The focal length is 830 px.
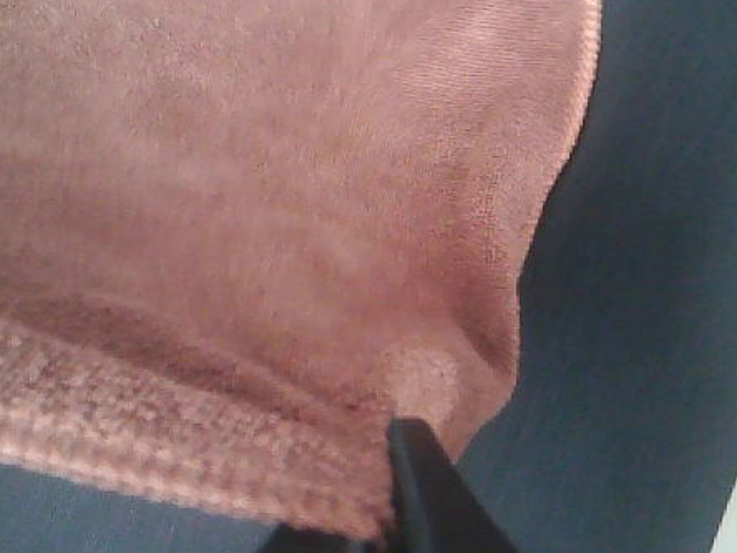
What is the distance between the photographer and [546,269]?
0.28m

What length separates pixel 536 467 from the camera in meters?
0.28

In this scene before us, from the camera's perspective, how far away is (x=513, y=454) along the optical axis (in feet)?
0.92

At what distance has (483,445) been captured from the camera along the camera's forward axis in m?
0.28

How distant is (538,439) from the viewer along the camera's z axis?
0.28 metres
